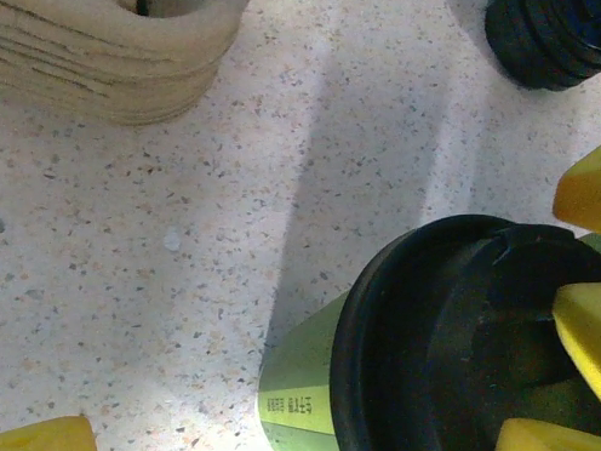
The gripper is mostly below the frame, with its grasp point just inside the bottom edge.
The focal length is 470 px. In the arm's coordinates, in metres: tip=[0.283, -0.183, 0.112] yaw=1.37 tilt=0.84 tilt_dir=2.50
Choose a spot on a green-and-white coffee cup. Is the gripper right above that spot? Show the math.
Green-and-white coffee cup: at (303, 406)
Going straight down, the gripper lands at: (179, 423)
Error right in the picture ≈ 0.021 m
Error up in the picture ≈ 0.007 m
Picture right, in the arm's axes = (cos(yaw), sin(yaw)) = (cos(1.37), sin(1.37)) = (0.199, 0.980)
Picture up, in the arm's axes = (-sin(yaw), cos(yaw)) = (-0.980, 0.199)
Move = error right × picture right + error up × picture up = 0.021 × (0.199, 0.980) + 0.007 × (-0.980, 0.199) = (-0.003, 0.022) m
Goal = tip + move = (0.283, -0.183) + (-0.003, 0.022) = (0.280, -0.161) m
Length of the move = √((-0.003)² + 0.022²) = 0.022 m
Lined up (within 0.02 m)? 0.022 ≥ 0.02, so no
